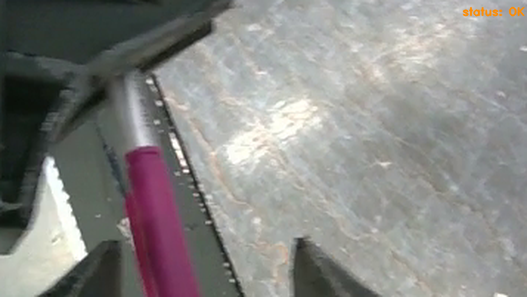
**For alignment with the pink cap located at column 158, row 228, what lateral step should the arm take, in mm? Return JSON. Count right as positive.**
{"right_mm": -12}

